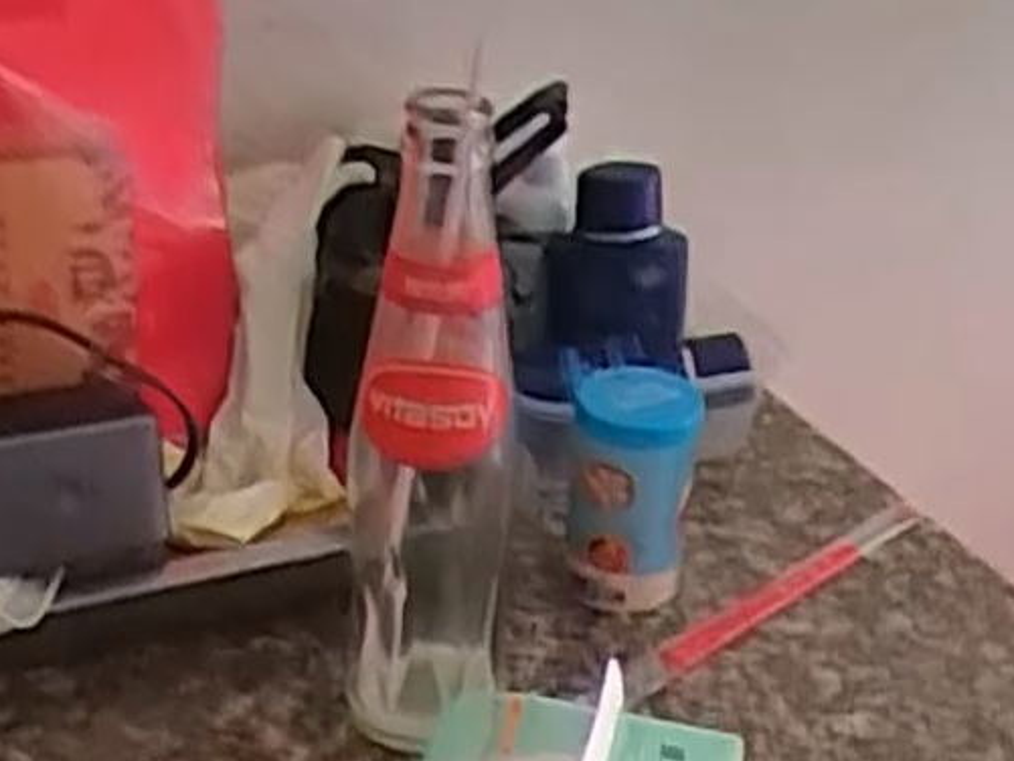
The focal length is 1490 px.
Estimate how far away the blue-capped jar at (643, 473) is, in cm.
60.1
